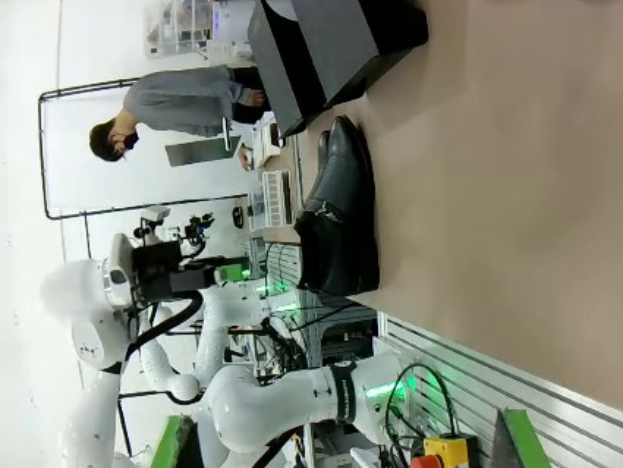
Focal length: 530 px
Give a pixel on the buckle shoes, and its distance along the optical axis in centimeters. <333, 211>, 76.0 cm
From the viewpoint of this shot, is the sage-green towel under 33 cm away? This photo doesn't show any sage-green towel.
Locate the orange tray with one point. I can't spot any orange tray.
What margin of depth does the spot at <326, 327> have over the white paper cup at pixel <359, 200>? I can't spot any white paper cup.
